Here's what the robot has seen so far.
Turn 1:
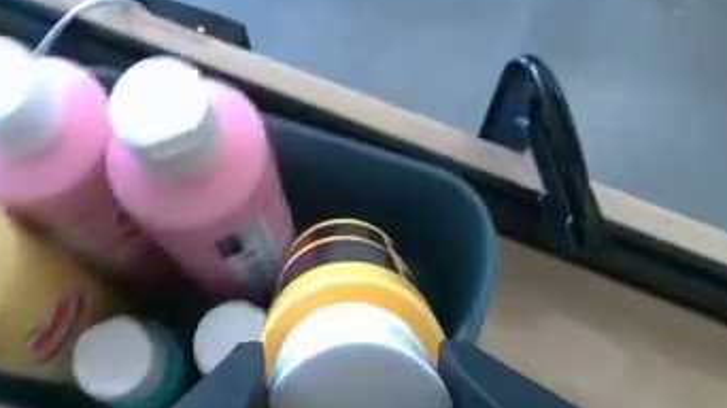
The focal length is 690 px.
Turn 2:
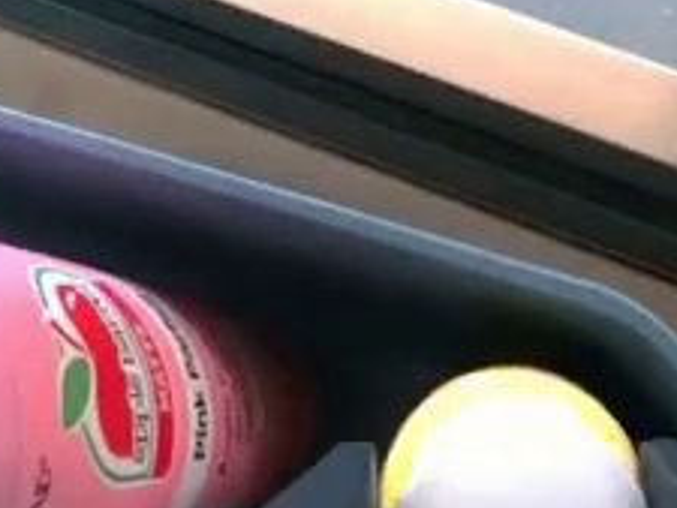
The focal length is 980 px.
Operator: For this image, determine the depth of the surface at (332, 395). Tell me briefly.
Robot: 7.6 in, roughly.
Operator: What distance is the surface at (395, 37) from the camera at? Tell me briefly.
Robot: Around 8.4 in.
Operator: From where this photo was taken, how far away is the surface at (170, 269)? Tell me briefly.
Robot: I'd estimate 6.6 in.
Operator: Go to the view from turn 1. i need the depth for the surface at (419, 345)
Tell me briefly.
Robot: Its depth is about 4.0 in.
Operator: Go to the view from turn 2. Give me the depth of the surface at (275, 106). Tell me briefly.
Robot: Somewhere near 8.6 in.
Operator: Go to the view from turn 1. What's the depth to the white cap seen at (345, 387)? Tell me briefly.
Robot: Somewhere near 3.6 in.
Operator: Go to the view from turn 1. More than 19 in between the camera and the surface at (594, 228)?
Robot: No.
